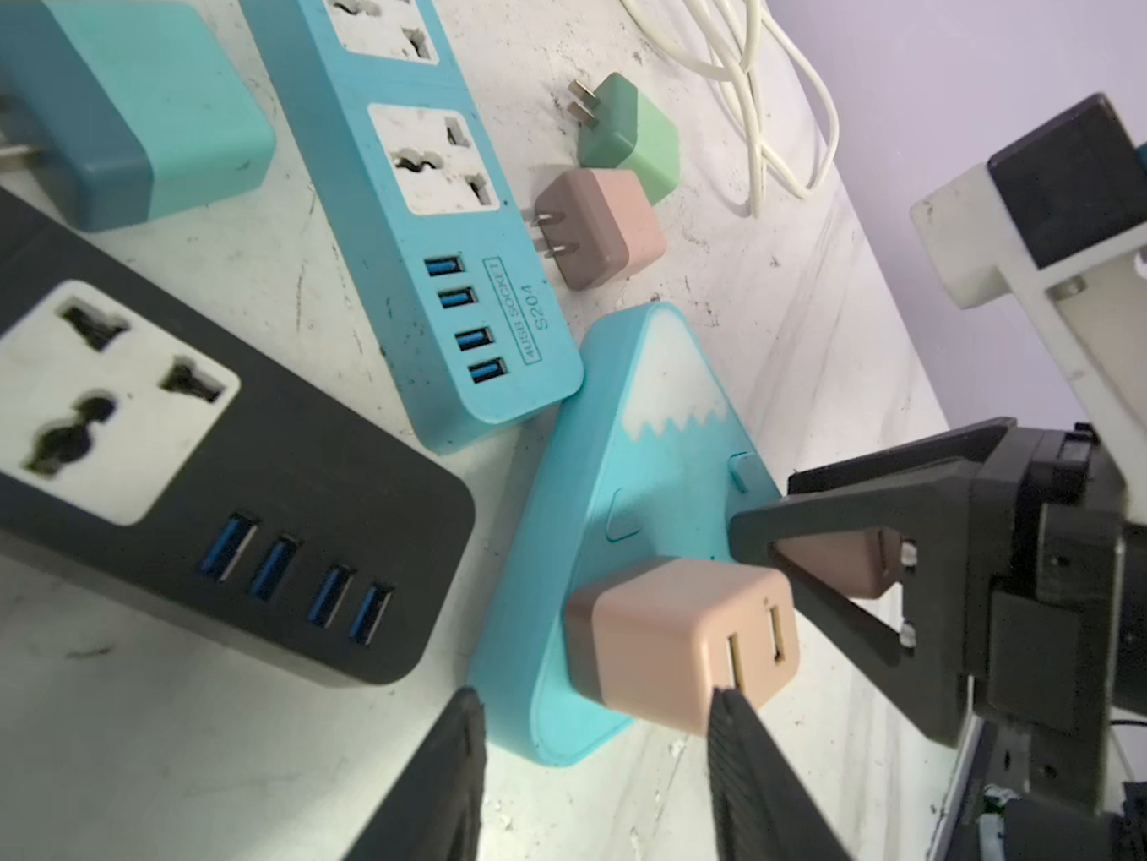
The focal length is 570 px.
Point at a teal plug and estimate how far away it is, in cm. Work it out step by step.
Pixel: (115, 95)
Edge pixels: (48, 194), (164, 1)
Apparent span = sqrt((164 - 48)**2 + (194 - 1)**2) = 225 px
Real span ~ 5.2 cm
Distance = focal length * real span / apparent span = 570 * 5.2 / 225 = 13.2 cm
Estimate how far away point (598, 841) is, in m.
0.18
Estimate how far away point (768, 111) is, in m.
0.45
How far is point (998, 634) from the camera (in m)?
0.13
